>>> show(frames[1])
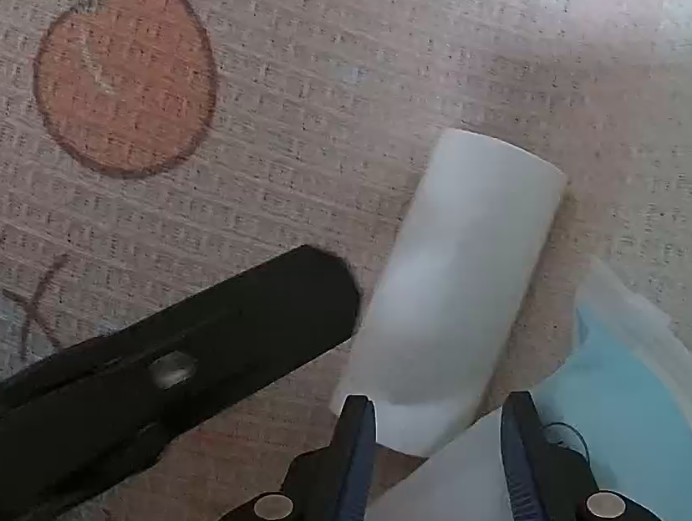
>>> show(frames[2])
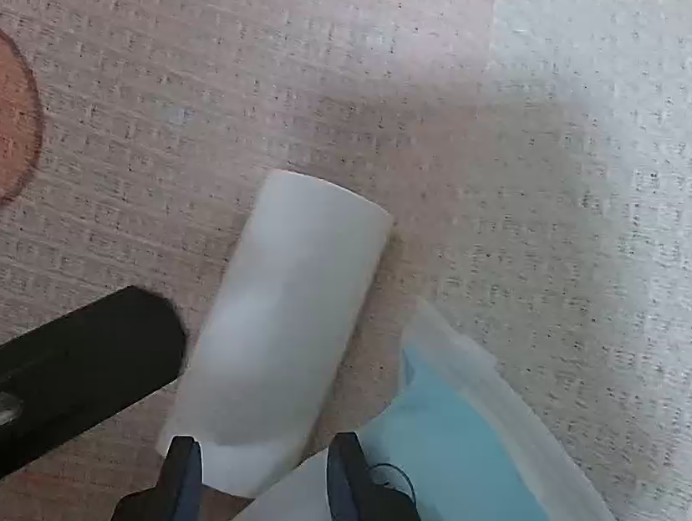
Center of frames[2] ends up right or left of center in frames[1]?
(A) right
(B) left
A

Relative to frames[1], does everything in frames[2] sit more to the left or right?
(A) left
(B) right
A

